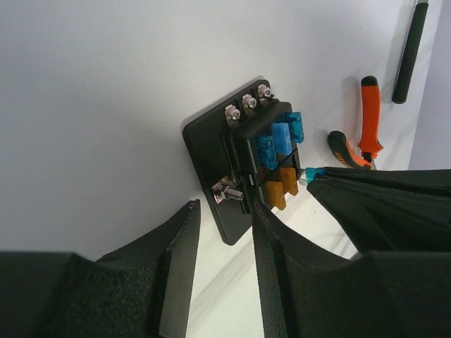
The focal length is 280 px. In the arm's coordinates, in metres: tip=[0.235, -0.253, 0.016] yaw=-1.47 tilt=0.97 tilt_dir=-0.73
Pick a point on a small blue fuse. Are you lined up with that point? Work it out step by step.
Small blue fuse: at (293, 119)
Going straight down, the gripper lands at: (207, 200)
Error right in the picture: about 0.051 m
Error up in the picture: about 0.042 m
Picture right, in the arm's axes = (cos(yaw), sin(yaw)) = (cos(-1.47), sin(-1.47)) = (0.101, -0.995)
Picture up, in the arm's axes = (-sin(yaw), cos(yaw)) = (0.995, 0.101)
Move = error right * picture right + error up * picture up = 0.051 * (0.101, -0.995) + 0.042 * (0.995, 0.101) = (0.047, -0.047) m
New position = tip + move = (0.235, -0.253) + (0.047, -0.047) = (0.282, -0.300) m
Distance to move = sqrt(0.047^2 + (-0.047)^2) = 0.066 m
Lined up (within 0.02 m)? 0.066 >= 0.02, so no
